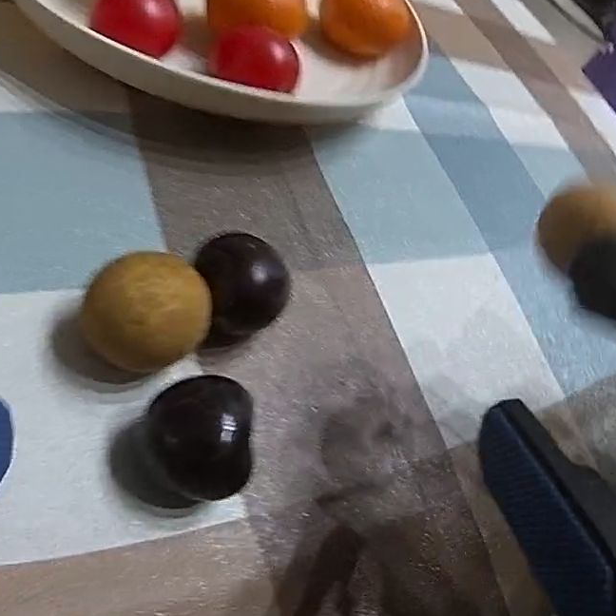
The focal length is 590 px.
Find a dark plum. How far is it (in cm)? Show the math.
Pixel: (194, 437)
Edge pixels: (141, 436), (249, 438)
Size in the image = sqrt((249 - 141)^2 + (438 - 436)^2) = 108 px
True size ≈ 2.2 cm
Depth = focal length * true size / size in the image = 590 * 2.2 / 108 = 12.0 cm
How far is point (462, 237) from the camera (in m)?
0.216
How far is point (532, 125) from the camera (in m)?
0.306
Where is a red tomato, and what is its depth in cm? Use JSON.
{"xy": [130, 12], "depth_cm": 17.7}
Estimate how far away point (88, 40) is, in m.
0.164
